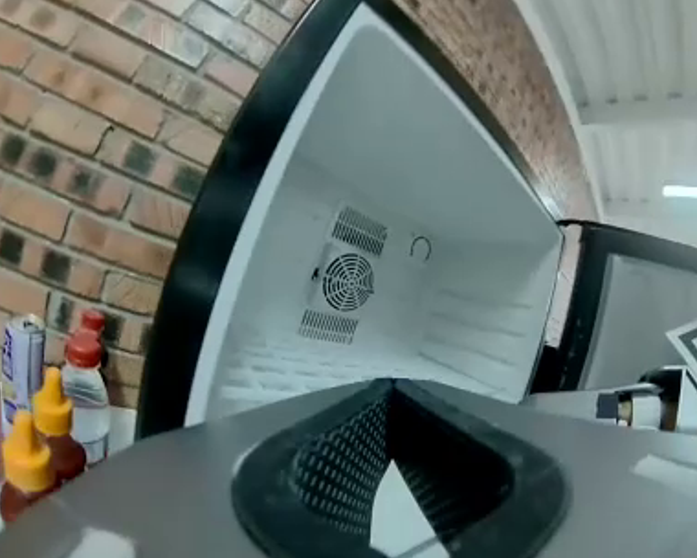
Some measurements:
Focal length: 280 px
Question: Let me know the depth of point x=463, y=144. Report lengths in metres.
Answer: The camera is 0.205m from point x=463, y=144.

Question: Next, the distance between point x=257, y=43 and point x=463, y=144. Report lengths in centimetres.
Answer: Best guess: 41.0cm.

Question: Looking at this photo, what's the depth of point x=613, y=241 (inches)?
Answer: That's 10.3in.

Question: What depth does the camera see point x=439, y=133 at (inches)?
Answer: That's 7.9in.

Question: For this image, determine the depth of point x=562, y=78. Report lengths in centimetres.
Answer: 113.2cm, roughly.

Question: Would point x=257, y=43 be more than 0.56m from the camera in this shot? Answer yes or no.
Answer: no

